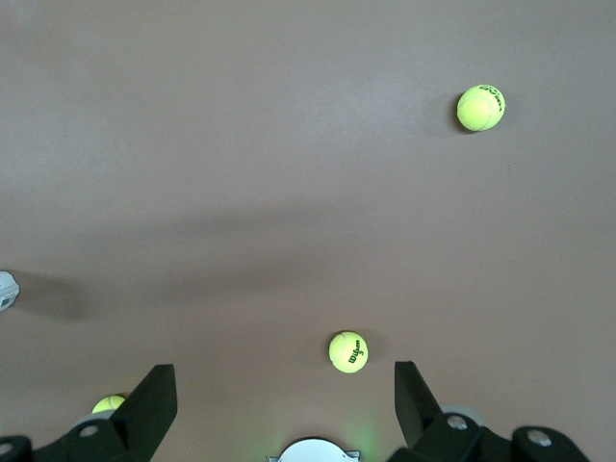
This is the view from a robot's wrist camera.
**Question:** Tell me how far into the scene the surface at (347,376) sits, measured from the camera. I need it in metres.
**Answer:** 0.708

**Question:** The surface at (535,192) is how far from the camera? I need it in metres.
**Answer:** 0.622

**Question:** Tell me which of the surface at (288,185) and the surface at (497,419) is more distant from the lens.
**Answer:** surface at (497,419)

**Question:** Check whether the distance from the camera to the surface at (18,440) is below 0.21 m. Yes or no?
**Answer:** Yes.

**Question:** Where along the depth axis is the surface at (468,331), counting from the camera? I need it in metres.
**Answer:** 0.682

